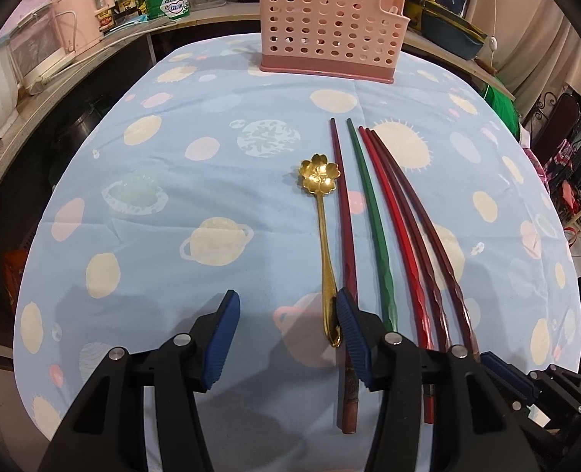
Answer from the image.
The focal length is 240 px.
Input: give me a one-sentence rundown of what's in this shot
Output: A black two-jaw gripper is over a round table with a pale blue patterned cover, where a gold flower-shaped spoon lies beside several red, dark and green sticks, with a pink basket behind them.
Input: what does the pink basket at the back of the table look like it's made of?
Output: Perforated plastic
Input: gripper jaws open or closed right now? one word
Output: Open
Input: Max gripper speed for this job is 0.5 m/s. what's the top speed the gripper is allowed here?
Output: The gripper is limited to 0.5 m/s.
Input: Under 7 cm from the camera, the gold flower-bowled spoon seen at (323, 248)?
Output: nope
